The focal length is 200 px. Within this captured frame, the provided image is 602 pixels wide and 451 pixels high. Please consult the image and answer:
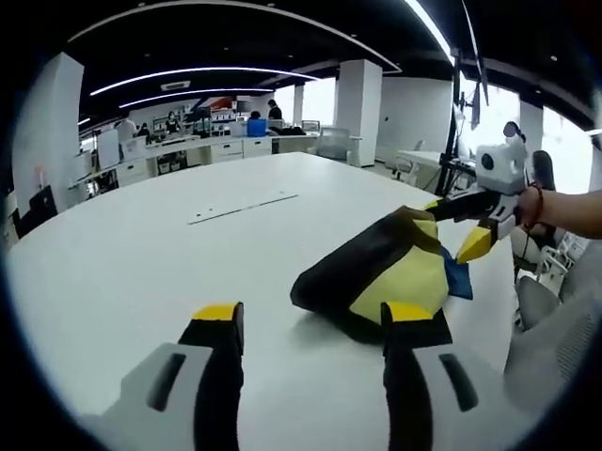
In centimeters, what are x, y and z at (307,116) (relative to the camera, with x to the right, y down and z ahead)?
(-8.5, -333.4, 563.6)

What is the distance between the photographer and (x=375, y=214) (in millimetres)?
444

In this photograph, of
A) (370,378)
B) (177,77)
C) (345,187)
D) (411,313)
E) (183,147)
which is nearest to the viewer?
(411,313)

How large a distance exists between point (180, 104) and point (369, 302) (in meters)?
7.243

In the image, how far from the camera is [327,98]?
4960 millimetres

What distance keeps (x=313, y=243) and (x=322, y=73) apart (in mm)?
6327

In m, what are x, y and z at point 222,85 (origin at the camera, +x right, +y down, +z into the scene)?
(-2.826, -4.431, 4.843)

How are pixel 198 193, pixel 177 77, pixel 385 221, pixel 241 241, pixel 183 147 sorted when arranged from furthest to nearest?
pixel 177 77, pixel 183 147, pixel 198 193, pixel 241 241, pixel 385 221

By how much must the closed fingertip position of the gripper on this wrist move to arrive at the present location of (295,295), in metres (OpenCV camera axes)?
(-0.010, 0.017, 0.049)

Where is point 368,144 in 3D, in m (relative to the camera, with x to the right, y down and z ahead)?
(1.358, -1.808, 4.240)

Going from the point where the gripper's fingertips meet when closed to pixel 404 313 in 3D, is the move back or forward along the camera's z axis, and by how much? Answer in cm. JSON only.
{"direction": "back", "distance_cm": 3.7}

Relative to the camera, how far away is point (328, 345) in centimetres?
17.1

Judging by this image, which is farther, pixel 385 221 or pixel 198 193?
pixel 198 193

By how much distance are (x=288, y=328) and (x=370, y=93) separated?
4.816 meters

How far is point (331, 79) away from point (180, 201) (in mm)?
5967

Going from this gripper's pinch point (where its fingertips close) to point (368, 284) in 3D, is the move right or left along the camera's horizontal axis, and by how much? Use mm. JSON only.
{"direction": "right", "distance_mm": 58}

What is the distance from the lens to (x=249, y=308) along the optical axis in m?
0.207

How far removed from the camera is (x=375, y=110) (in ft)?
13.040

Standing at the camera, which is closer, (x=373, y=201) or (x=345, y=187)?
(x=373, y=201)

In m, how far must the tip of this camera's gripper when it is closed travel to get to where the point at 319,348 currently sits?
0.087

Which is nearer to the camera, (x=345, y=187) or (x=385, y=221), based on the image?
(x=385, y=221)

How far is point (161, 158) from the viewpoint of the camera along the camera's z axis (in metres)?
3.273

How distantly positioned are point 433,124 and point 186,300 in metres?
5.230

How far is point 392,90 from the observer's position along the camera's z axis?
13.429 ft

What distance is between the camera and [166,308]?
18.1 centimetres

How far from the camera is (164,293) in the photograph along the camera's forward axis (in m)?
0.201

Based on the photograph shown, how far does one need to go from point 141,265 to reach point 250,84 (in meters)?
7.312
